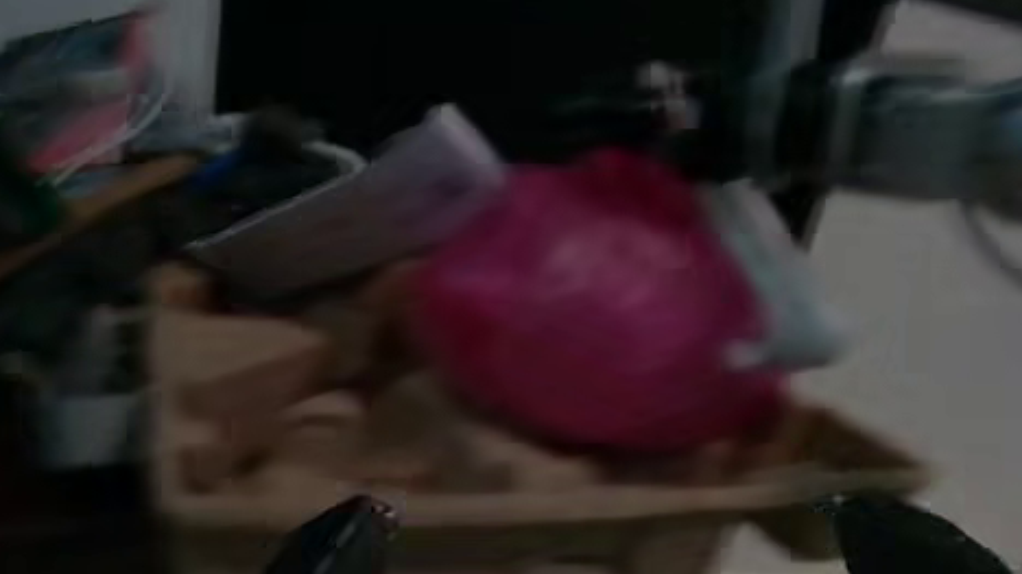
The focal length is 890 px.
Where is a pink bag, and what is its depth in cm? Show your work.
Pixel: (586, 311)
Edge pixels: (415, 338), (742, 282)
Size in the image = sqrt((742 - 415)**2 + (338 - 282)**2) = 332 px
Actual size ~ 15.3 cm
Distance from the camera = focal length * actual size / size in the image = 890 * 15.3 / 332 = 41.0 cm
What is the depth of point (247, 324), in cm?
42.4
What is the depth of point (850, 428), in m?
0.447
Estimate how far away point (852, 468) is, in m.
0.433
